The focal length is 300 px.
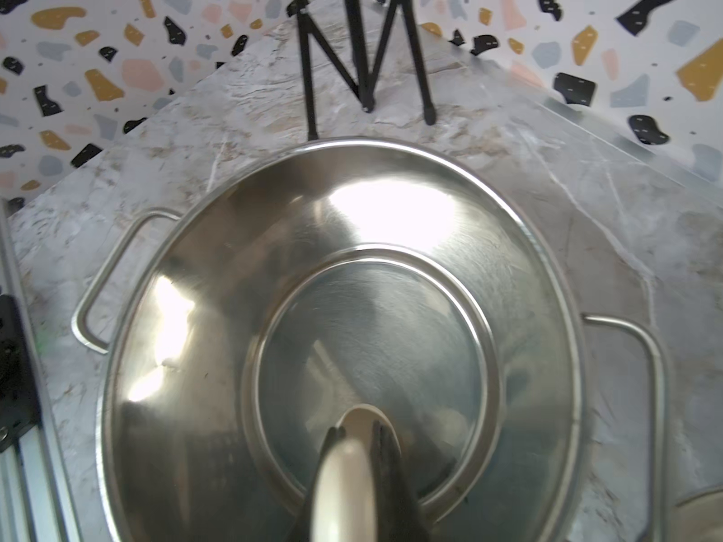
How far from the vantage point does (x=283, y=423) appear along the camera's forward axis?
12.20 inches

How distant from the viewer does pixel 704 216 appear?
0.321m

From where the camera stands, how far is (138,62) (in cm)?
52.7

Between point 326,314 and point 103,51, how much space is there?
0.558 m

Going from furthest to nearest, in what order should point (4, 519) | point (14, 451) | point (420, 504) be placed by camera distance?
point (14, 451) > point (4, 519) > point (420, 504)

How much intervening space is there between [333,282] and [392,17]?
0.275 m

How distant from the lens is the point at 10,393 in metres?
0.363

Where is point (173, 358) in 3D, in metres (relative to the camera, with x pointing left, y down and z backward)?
(0.142, 0.061, -0.228)

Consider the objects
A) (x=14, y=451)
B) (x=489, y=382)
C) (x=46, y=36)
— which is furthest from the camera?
(x=46, y=36)

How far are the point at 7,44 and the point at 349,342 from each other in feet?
2.044

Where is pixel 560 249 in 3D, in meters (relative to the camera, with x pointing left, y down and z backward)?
(-0.217, -0.022, -0.332)

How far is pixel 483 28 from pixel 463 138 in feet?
0.601

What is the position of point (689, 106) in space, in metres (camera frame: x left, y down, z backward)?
(-0.354, -0.166, -0.328)

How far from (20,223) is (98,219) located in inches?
6.01

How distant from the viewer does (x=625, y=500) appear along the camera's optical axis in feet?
0.812

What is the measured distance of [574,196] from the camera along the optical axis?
35.3cm

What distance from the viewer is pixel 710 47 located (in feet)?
0.955

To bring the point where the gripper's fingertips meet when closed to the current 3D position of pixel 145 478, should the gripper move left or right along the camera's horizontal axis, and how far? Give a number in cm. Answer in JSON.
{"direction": "left", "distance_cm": 12.6}

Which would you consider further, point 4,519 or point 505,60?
point 505,60

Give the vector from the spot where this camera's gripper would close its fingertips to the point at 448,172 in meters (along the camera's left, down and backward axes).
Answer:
(-0.057, -0.110, -0.103)

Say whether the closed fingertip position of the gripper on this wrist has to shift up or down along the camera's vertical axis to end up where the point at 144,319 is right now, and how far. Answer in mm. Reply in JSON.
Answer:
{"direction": "up", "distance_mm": 20}

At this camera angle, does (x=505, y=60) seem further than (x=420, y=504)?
Yes

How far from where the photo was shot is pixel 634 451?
0.845ft

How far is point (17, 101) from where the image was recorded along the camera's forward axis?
46.7cm

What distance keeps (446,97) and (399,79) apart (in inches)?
3.26

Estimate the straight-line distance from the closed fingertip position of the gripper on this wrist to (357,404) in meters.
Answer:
0.223
